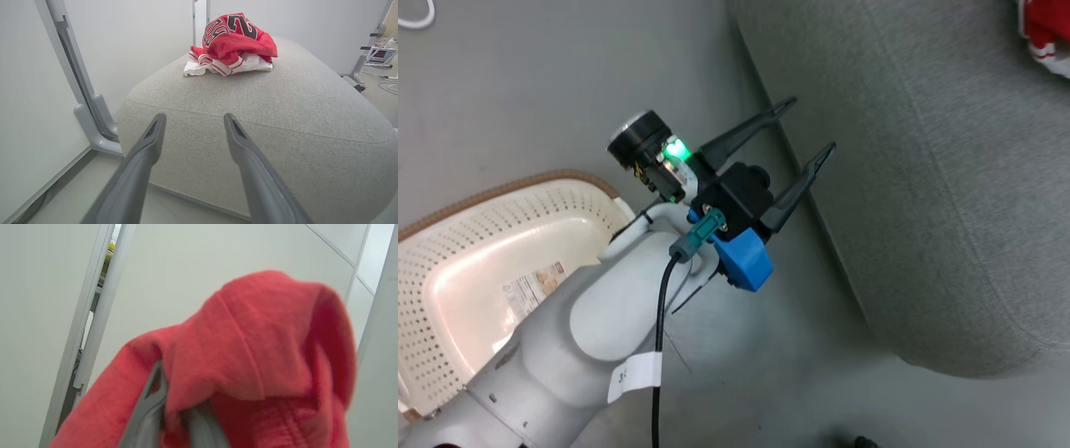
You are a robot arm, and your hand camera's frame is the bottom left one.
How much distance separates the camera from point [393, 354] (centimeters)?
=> Close to 78.7 cm.
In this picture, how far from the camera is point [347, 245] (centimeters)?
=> About 96.4 cm from the camera.
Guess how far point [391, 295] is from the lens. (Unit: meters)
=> Close to 0.829 m.
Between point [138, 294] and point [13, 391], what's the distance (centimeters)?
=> roughly 37.1 cm
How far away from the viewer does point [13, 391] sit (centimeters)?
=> About 44.0 cm from the camera.
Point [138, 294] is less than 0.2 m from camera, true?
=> no
